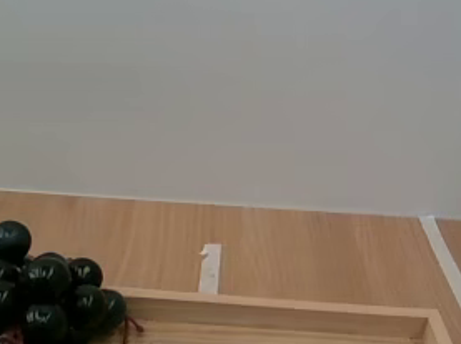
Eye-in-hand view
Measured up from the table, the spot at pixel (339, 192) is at 17 mm.
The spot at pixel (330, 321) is 17 mm above the table.
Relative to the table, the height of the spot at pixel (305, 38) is 132 mm.
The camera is 239 mm above the table.
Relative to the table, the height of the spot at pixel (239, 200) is 0 mm.
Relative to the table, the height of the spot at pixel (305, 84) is 100 mm.
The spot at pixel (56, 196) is 0 mm above the table.
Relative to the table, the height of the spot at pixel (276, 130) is 64 mm.
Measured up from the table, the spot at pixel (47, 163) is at 25 mm.
